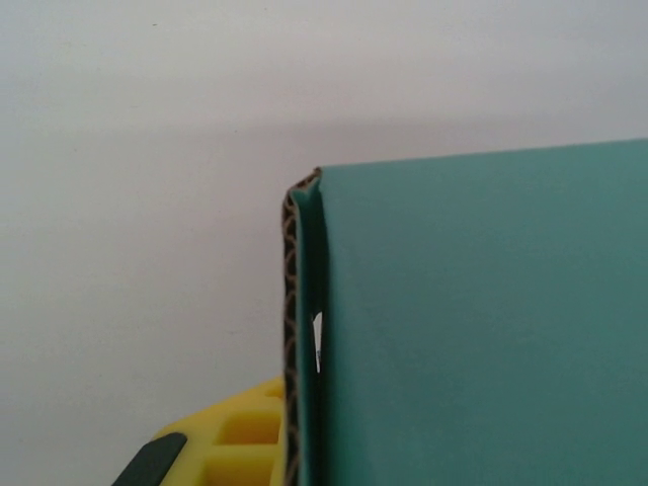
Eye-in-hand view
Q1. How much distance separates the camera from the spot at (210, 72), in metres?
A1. 0.248 m.

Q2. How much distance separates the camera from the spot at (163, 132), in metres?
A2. 0.224 m.

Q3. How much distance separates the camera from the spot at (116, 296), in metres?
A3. 0.184 m.

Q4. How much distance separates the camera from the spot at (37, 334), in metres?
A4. 0.172 m.

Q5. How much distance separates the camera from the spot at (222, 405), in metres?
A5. 0.074 m.

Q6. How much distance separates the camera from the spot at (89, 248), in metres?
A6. 0.191 m.

